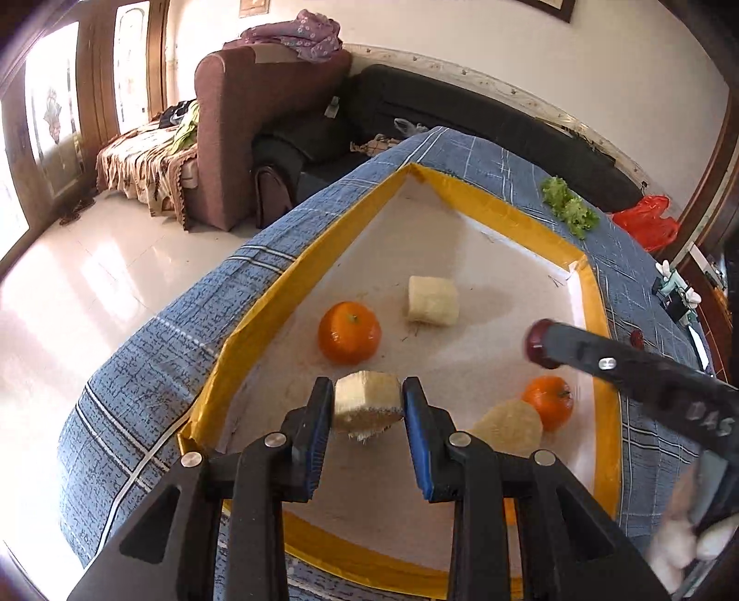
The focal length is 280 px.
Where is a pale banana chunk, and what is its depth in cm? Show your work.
Position in the image: (367, 401)
Opposite edges: (333, 404), (401, 407)
Apparent size = √((401 - 333)² + (407 - 404)²) = 68 px
Real size ≈ 2.6 cm
Depth = focal length · real size / apparent size = 280 · 2.6 / 68 = 10.7 cm
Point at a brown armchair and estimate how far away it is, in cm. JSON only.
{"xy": [259, 116], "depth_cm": 96.7}
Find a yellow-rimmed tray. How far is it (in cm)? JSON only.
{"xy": [296, 278], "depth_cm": 15.6}
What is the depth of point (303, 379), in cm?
15.1
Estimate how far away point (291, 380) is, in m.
0.149
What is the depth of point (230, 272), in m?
0.179
